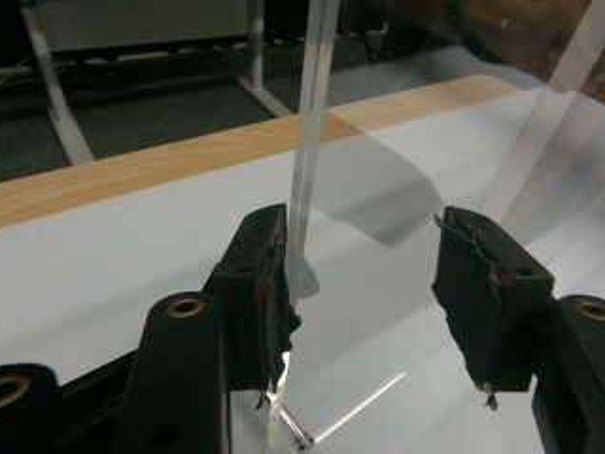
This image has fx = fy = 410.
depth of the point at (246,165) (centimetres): 31.9
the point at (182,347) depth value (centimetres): 6.0
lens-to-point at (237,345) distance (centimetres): 7.5
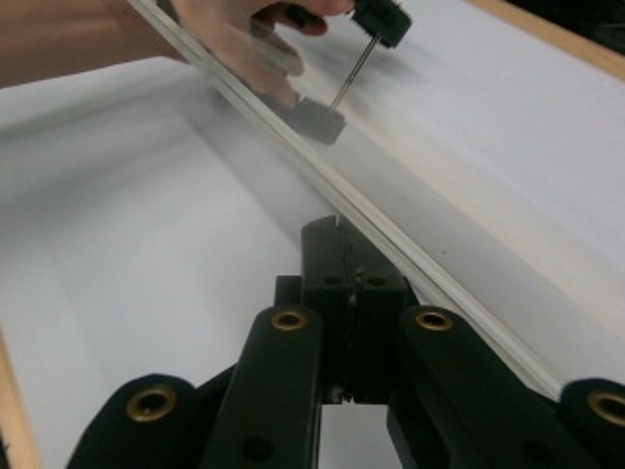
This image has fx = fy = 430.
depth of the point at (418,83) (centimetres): 37.0
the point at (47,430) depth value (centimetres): 19.0
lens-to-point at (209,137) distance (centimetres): 31.5
